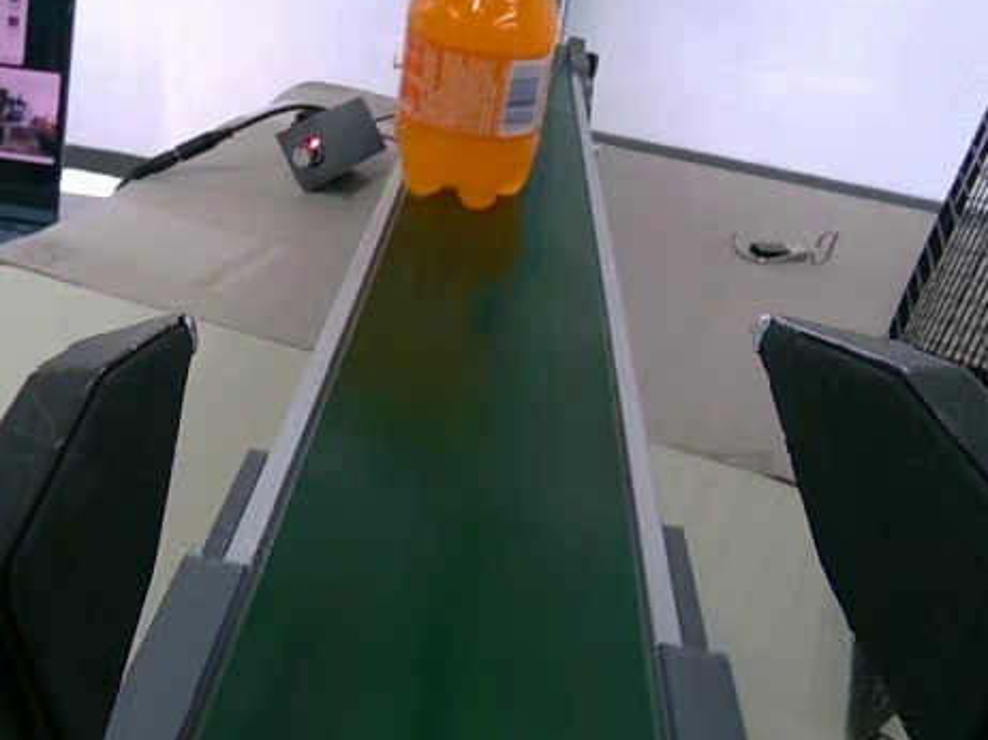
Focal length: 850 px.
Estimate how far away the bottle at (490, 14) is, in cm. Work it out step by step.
Actual size ≈ 5.7 cm
Endpoints: (411, 1), (556, 25)
Size in pixels = √((556 − 411)² + (25 − 1)²) = 147 px
Depth = focal length × actual size / size in pixels = 850 × 5.7 / 147 = 33.0 cm
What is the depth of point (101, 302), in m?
0.415
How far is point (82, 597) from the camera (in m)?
0.069
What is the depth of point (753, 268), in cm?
52.0
